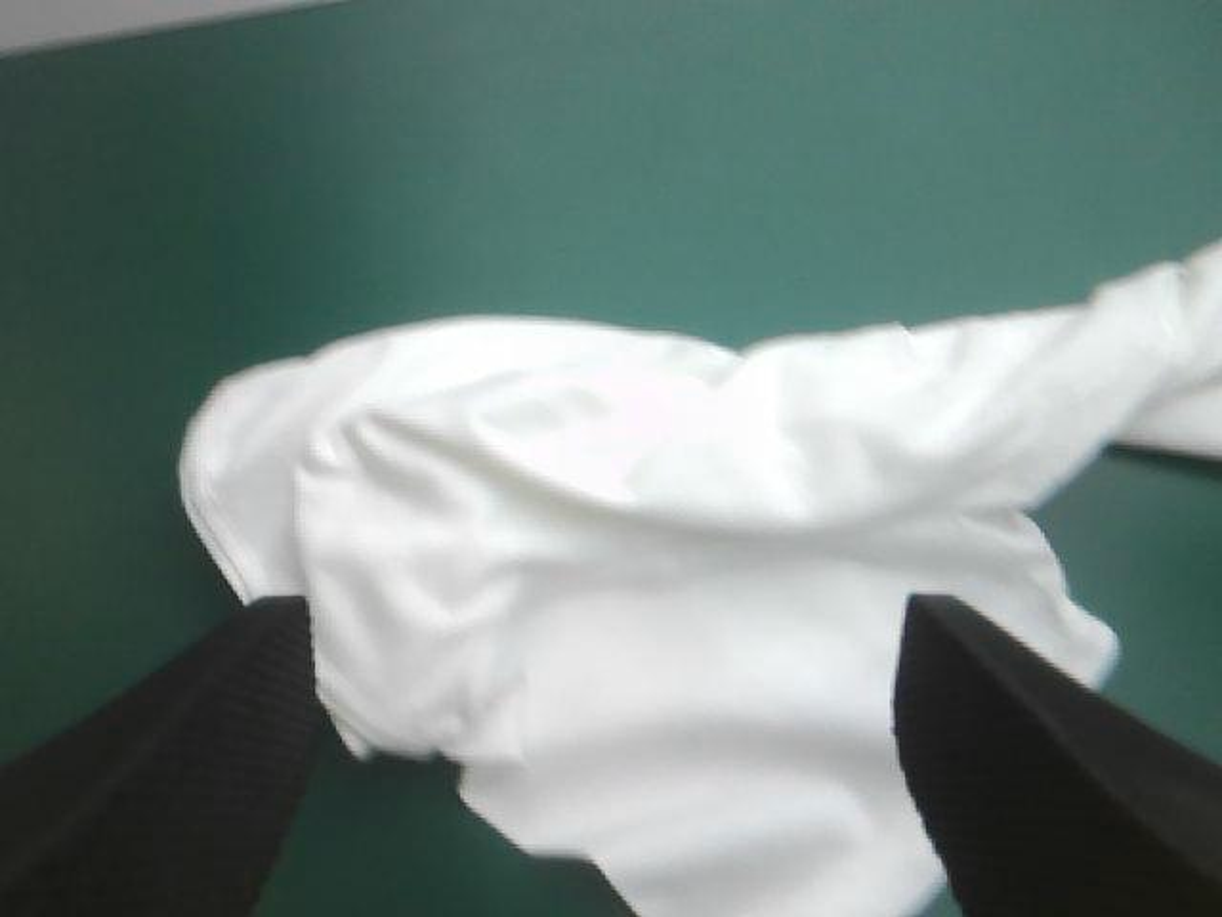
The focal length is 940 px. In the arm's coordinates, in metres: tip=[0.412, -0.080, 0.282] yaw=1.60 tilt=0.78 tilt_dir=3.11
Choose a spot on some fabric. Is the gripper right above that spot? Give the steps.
Fabric: pixel (608, 564)
Where the gripper would land: (579, 763)
Error right in the picture ≈ 0.011 m
Error up in the picture ≈ 0.066 m
Picture right, in the arm's axes = (cos(yaw), sin(yaw)) = (cos(1.60), sin(1.60)) = (-0.029, 1.000)
Picture up, in the arm's axes = (-sin(yaw), cos(yaw)) = (-1.000, -0.029)
Move = error right × picture right + error up × picture up = 0.011 × (-0.029, 1.000) + 0.066 × (-1.000, -0.029) = (-0.066, 0.009) m
Goal = tip + move = (0.412, -0.080) + (-0.066, 0.009) = (0.346, -0.071) m
Length of the move = √((-0.066)² + 0.009²) = 0.067 m
Lined up (within 0.02 m)? 0.067 ≥ 0.02, so no
